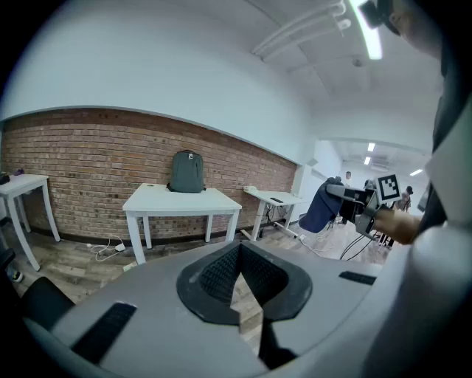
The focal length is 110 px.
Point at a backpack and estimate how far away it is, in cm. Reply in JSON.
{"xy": [186, 172], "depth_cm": 90.6}
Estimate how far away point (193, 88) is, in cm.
81.9
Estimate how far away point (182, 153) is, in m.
1.00
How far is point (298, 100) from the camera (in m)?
1.68
